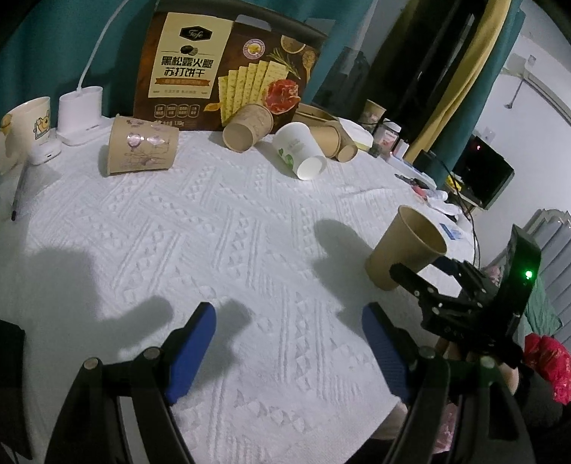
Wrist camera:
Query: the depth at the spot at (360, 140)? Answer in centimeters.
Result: Around 60.1 cm
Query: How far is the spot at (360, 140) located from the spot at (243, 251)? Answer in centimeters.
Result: Around 53.6 cm
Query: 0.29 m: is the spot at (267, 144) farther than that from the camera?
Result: Yes
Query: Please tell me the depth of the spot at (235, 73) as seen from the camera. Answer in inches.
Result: Around 12.9 in
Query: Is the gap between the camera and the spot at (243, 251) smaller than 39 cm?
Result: Yes
